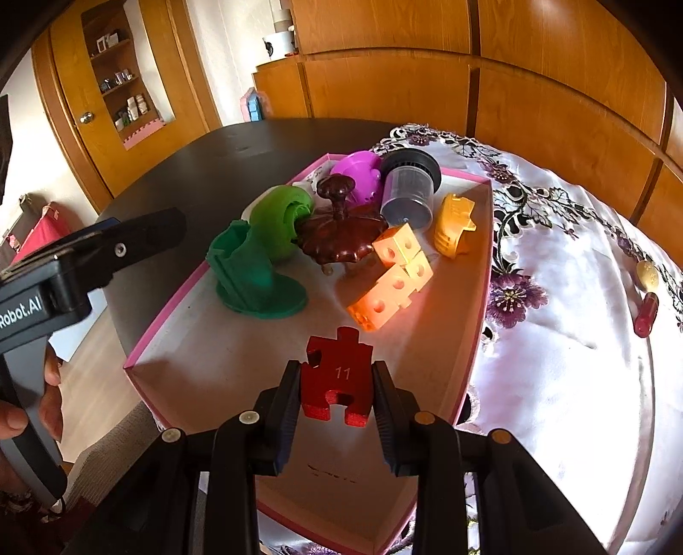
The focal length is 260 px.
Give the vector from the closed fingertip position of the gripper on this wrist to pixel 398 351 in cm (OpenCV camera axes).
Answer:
(3.6, -0.5, 2.2)

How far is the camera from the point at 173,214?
0.321 feet

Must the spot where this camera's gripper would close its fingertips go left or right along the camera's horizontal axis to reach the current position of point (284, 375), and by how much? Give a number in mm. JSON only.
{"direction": "left", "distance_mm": 22}

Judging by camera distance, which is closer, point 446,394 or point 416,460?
point 416,460

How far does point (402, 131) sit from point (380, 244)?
33.3 cm

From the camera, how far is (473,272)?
0.574ft

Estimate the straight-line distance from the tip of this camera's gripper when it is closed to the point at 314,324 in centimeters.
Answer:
4.8

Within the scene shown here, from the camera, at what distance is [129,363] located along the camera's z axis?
13.5cm

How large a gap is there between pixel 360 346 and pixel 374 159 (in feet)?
0.62

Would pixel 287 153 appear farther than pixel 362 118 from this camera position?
No

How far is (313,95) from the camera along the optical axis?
49.0 cm

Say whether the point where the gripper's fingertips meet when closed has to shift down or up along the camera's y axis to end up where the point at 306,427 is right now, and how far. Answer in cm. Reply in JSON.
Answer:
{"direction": "down", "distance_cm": 3.5}

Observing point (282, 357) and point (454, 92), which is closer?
point (282, 357)

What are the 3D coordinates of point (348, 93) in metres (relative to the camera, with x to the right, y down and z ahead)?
(0.028, -0.449, 0.446)

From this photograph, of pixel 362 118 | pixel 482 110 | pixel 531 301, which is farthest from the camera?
pixel 362 118

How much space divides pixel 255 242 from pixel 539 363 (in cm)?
20.1

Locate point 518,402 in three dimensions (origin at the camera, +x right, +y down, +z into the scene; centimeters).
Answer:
(11.0, 6.3, 12.1)

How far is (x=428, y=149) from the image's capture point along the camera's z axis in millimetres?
321

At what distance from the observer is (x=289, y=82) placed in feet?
1.61

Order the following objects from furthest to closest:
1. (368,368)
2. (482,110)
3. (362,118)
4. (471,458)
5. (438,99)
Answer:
1. (362,118)
2. (438,99)
3. (482,110)
4. (368,368)
5. (471,458)

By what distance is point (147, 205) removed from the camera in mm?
383

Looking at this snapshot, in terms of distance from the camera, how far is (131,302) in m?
0.23

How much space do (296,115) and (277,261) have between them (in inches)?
23.25

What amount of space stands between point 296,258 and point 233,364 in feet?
0.32

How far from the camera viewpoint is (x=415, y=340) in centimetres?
15.4

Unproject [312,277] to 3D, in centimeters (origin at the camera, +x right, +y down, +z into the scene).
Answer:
(-1.7, -1.5, 19.5)

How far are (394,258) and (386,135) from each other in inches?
13.09
